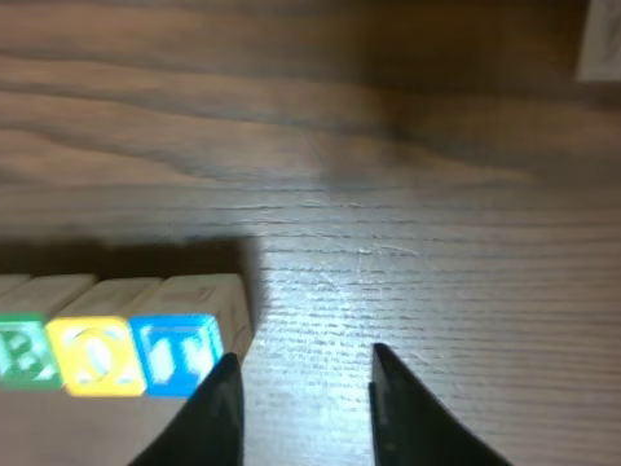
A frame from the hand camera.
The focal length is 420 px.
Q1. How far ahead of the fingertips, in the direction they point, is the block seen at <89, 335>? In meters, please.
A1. 0.038 m.

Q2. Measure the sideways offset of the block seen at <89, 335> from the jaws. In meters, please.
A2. Left: 0.067 m.

